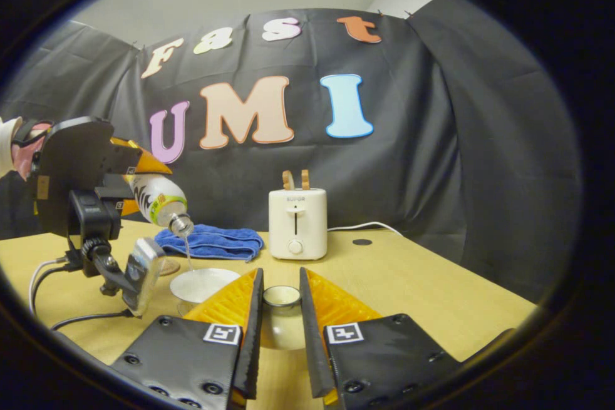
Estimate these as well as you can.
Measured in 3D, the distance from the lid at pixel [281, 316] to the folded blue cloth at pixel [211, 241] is 0.418 m.
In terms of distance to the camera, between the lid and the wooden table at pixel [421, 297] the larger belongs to the wooden table.
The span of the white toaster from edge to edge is 0.129 m.
